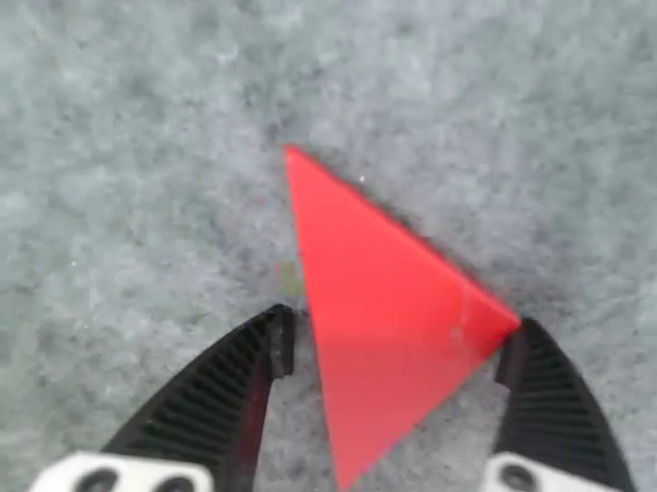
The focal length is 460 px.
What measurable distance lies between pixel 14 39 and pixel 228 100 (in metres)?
0.04

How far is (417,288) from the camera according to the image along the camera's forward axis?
0.09m

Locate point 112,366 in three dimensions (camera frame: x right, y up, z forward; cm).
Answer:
(-5.3, -2.8, 10.8)

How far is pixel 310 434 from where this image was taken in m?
0.12

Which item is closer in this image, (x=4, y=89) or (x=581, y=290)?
(x=4, y=89)

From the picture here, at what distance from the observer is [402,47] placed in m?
0.08

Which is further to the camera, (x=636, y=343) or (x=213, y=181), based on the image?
(x=636, y=343)

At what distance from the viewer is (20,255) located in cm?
9.5

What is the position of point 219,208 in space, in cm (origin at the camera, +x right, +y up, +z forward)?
(-2.4, 0.8, 9.3)

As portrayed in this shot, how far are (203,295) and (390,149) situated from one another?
2.00 inches

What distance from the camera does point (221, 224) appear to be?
0.09m

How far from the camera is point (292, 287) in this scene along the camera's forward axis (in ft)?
0.33

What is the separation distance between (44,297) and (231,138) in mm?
54

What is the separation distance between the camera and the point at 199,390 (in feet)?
0.29

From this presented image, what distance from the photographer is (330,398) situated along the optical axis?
10.8 centimetres

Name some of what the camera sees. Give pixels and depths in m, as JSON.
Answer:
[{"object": "red triangle", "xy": [380, 308], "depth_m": 0.096}]

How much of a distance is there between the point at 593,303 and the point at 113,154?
10.8 cm
